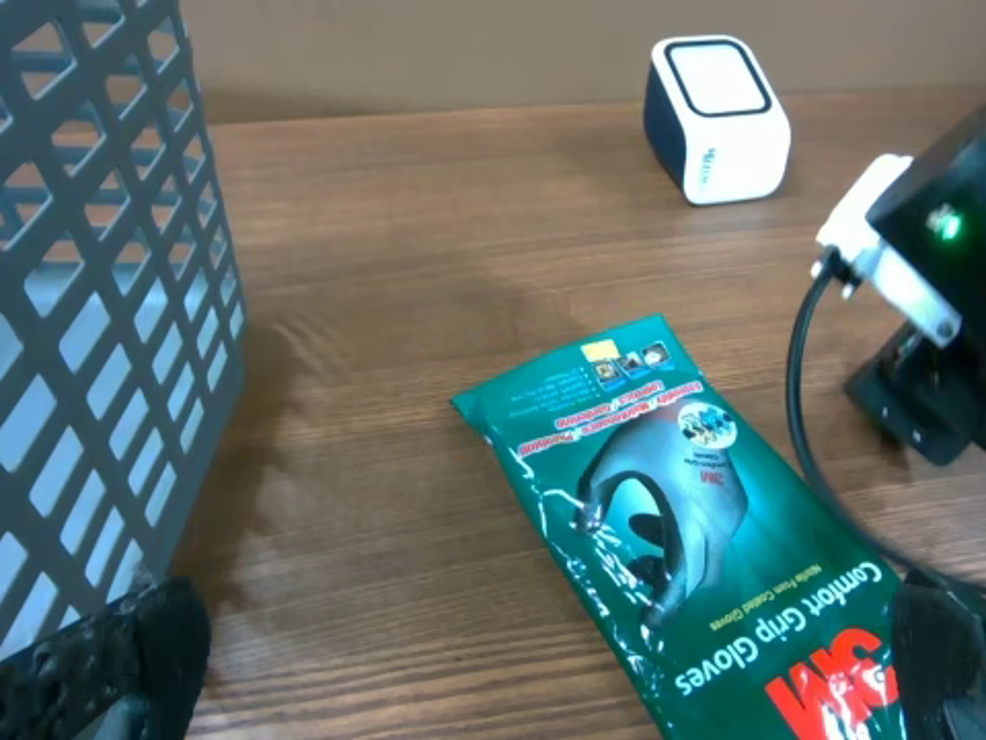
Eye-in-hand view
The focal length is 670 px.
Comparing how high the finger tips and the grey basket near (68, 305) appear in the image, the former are lower.
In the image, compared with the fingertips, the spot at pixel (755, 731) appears lower.
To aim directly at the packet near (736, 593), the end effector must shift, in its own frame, down.
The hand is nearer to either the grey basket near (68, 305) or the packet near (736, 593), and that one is the grey basket.
